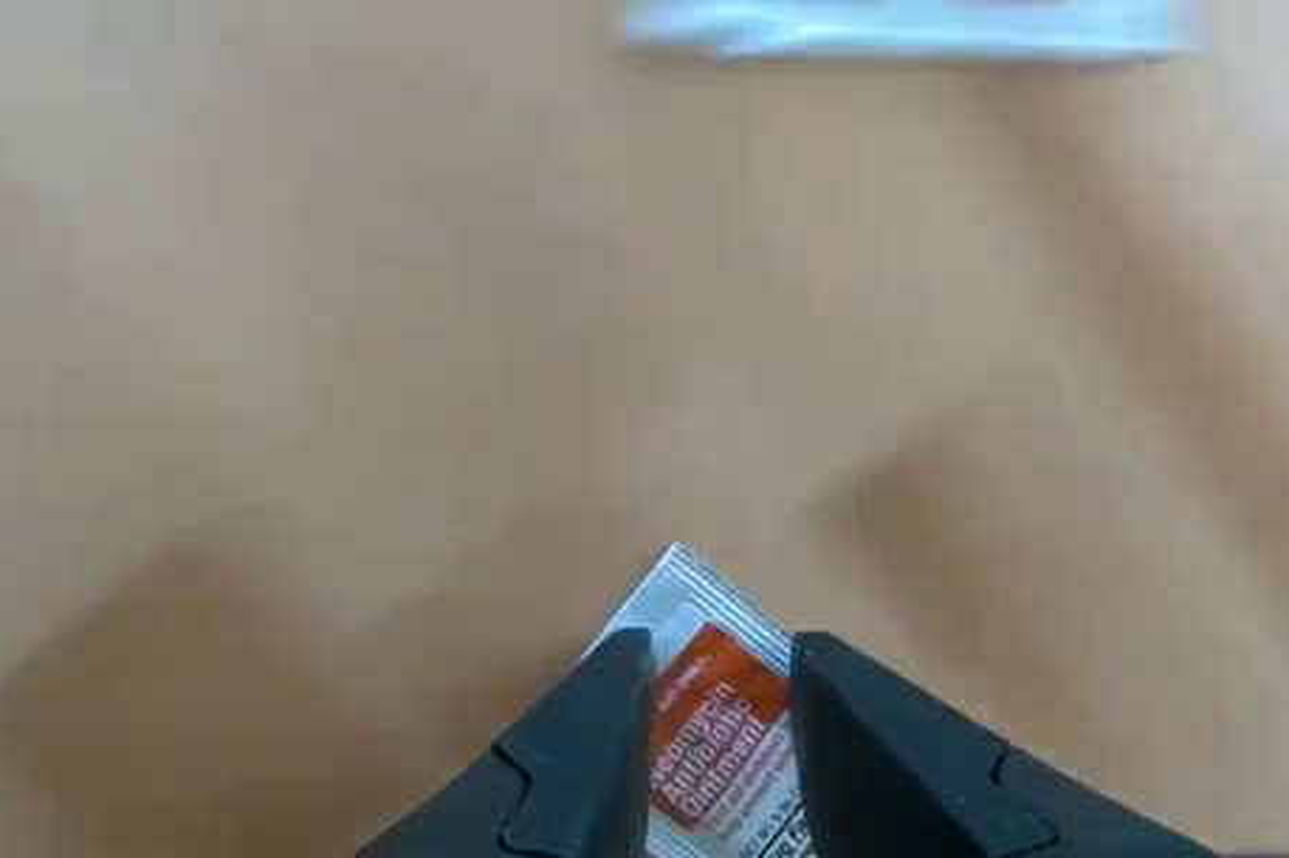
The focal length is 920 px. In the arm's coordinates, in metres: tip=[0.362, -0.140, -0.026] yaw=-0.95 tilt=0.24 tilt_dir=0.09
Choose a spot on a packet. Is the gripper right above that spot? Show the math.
Packet: pixel (683, 577)
Going straight down, the gripper lands at: (719, 667)
Gap right in the image ≈ -0.007 m
Gap up in the image ≈ 0.013 m
Image right, in the arm's axes = (cos(yaw), sin(yaw)) = (cos(-0.95), sin(-0.95)) = (0.582, -0.813)
Image up, in the arm's axes = (-sin(yaw), cos(yaw)) = (0.813, 0.582)
Move = gap right * image right + gap up * image up = -0.007 * (0.582, -0.813) + 0.013 * (0.813, 0.582) = (0.006, 0.013) m
New position = tip + move = (0.362, -0.140) + (0.006, 0.013) = (0.368, -0.127) m
Length of the move = sqrt(0.006^2 + 0.013^2) = 0.014 m
Lined up (within 0.02 m)? 0.014 < 0.02, so yes
